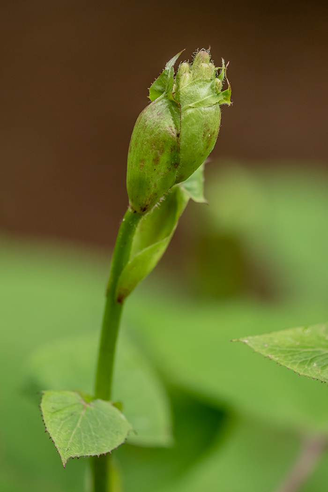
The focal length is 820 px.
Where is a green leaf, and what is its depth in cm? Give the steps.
Pixel: (125, 388)
Edge pixels: (39, 347), (169, 414)
Apparent size = sqrt((169 - 39)^2 + (414 - 347)^2) = 146 px
Physical size ≈ 6.5 cm
Depth = focal length * physical size / apparent size = 820 * 6.5 / 146 = 36.5 cm
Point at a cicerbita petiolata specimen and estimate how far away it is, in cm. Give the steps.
Pixel: (175, 129)
Edge pixels: (136, 210), (209, 54)
Apparent size = sqrt((209 - 136)^2 + (210 - 54)^2) = 172 px
Physical size ≈ 4.8 cm
Depth = focal length * physical size / apparent size = 820 * 4.8 / 172 = 22.9 cm
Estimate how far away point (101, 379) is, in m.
0.25
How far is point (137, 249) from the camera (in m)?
0.26
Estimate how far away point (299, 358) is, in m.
0.23
